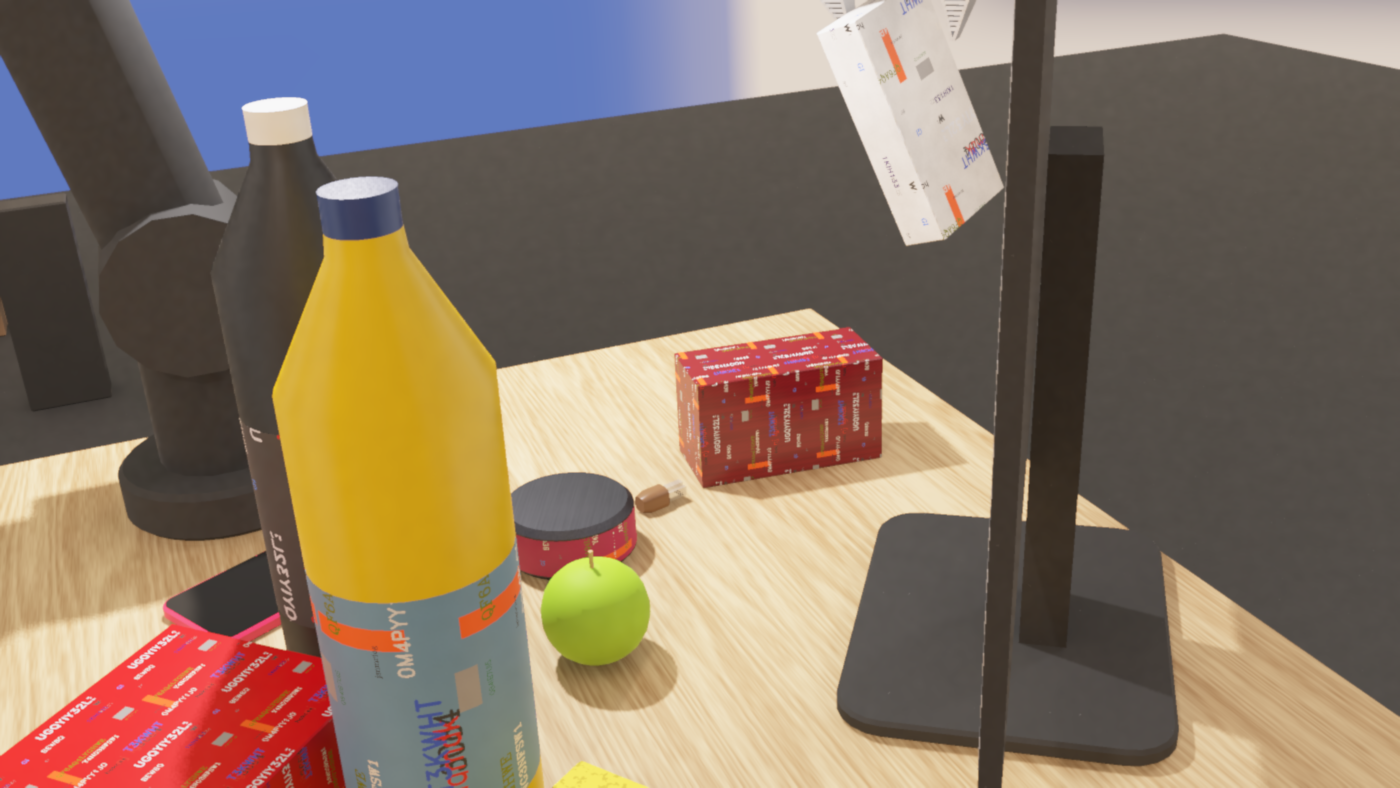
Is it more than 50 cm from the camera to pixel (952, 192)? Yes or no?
Yes.

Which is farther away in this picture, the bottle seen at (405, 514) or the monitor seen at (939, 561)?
monitor

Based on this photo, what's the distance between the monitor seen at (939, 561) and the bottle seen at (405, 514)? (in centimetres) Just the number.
39.8

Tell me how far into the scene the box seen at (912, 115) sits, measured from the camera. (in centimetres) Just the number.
103.6

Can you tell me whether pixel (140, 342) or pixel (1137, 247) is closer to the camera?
pixel (140, 342)

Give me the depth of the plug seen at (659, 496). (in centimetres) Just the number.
91.5

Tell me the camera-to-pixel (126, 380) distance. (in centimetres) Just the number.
317.7

